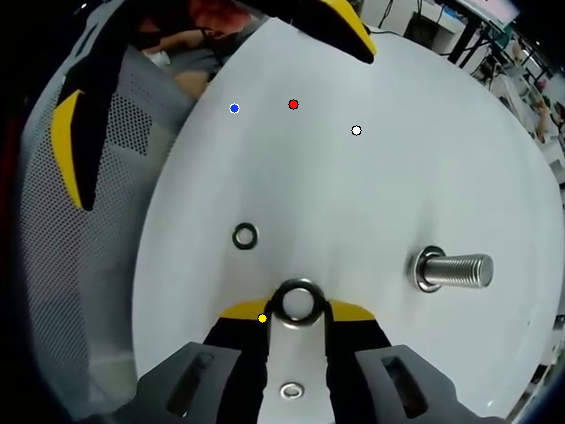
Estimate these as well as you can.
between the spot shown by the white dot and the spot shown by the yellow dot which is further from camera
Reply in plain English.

The spot shown by the white dot is further.

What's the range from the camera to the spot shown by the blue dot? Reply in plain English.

It's roughly 16.6 centimeters from the lens.

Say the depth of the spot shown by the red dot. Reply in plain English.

Around 16.2 centimeters.

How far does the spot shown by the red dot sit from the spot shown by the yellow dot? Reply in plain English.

About 17.2 centimeters, straight-line.

